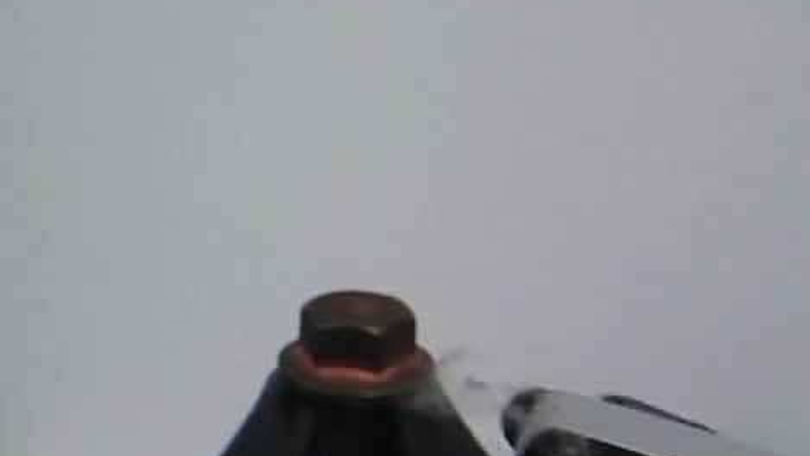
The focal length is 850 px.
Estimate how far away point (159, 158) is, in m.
0.652
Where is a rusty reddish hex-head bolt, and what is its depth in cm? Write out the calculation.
Location: (360, 329)
Edges: (294, 342), (415, 342)
Apparent span = 415 - 294 = 121 px
Real span ≈ 1.5 cm
Depth = focal length * real span / apparent span = 850 * 1.5 / 121 = 10.5 cm
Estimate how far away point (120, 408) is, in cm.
72.0
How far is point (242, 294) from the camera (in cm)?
66.6
